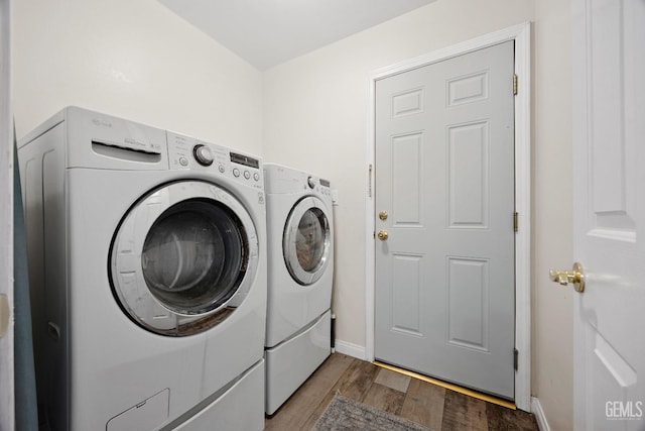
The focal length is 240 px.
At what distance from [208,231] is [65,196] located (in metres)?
0.44

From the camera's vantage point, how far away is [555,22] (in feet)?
3.13

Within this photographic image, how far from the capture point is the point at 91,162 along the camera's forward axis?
24.1 inches

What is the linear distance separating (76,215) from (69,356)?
0.35 meters

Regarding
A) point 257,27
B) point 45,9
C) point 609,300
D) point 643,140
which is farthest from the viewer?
point 257,27

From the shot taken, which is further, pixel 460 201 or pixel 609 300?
pixel 460 201

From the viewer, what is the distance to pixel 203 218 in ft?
3.18

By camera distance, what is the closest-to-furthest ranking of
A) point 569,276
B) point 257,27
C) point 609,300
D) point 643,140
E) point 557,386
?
point 643,140, point 609,300, point 569,276, point 557,386, point 257,27

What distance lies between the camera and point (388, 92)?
5.28 ft

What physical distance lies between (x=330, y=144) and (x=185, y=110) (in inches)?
40.5

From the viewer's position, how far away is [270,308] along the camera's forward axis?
1166 mm

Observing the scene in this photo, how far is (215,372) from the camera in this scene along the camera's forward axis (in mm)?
874

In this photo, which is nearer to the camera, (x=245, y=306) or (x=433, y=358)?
(x=245, y=306)

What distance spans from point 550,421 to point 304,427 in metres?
1.05

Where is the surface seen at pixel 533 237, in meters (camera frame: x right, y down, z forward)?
(1.07, 0.11, 1.22)

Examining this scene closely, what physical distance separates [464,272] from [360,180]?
862mm

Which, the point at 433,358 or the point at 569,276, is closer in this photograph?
the point at 569,276

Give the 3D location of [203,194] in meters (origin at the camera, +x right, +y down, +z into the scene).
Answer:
(-0.41, -0.07, 0.83)

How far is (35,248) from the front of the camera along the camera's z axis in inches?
30.7

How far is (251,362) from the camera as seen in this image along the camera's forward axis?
1.03 m

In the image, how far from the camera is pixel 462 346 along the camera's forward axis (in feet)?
4.54

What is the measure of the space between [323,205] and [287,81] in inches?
48.9

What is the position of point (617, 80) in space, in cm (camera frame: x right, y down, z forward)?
(50, -23, 41)
